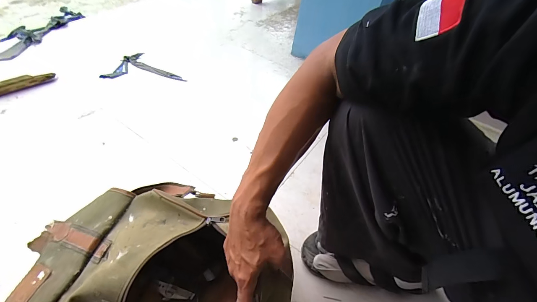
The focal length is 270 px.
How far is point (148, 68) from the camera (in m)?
0.982
